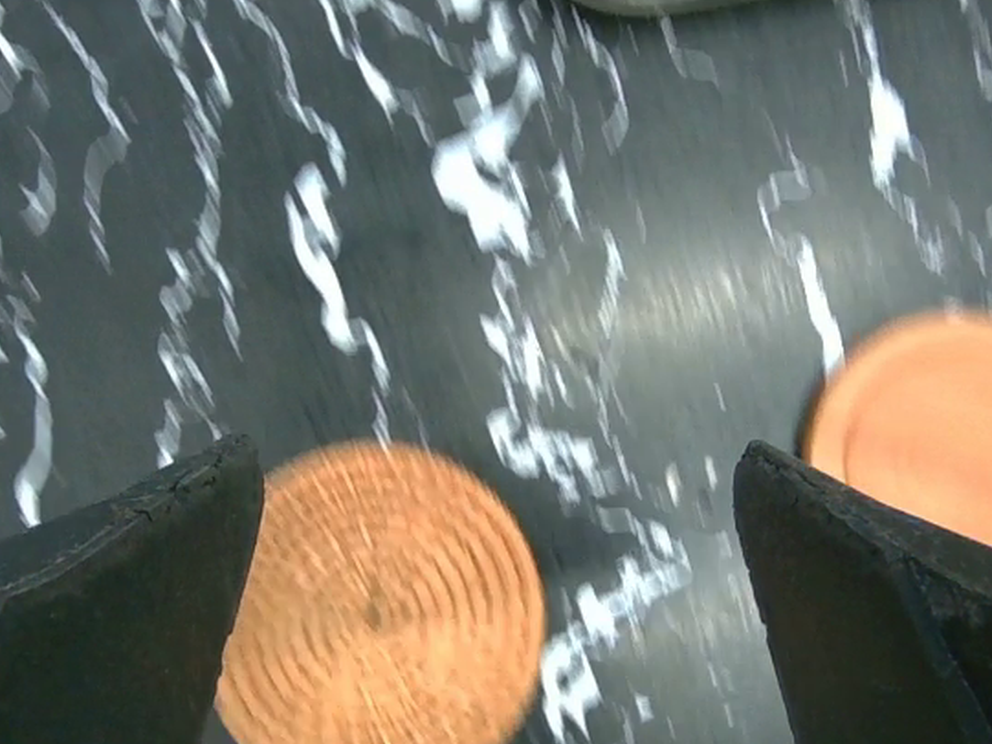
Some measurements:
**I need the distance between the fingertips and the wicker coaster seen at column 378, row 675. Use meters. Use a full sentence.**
The straight-line distance between the gripper tips and the wicker coaster seen at column 378, row 675 is 0.106 metres.

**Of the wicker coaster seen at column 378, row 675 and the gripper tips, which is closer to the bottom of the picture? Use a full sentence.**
The wicker coaster seen at column 378, row 675 is closer to the bottom edge than the gripper tips.

